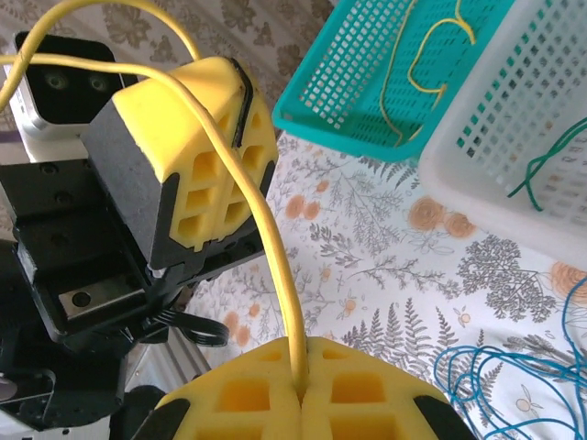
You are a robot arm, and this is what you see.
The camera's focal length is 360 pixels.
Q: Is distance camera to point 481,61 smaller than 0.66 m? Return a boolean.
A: true
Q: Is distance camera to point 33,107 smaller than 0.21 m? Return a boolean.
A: true
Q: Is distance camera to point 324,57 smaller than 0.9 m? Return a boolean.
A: true
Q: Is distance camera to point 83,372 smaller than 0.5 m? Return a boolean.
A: true
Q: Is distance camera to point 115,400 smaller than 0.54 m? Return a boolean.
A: true
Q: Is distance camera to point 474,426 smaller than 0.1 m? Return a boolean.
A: false
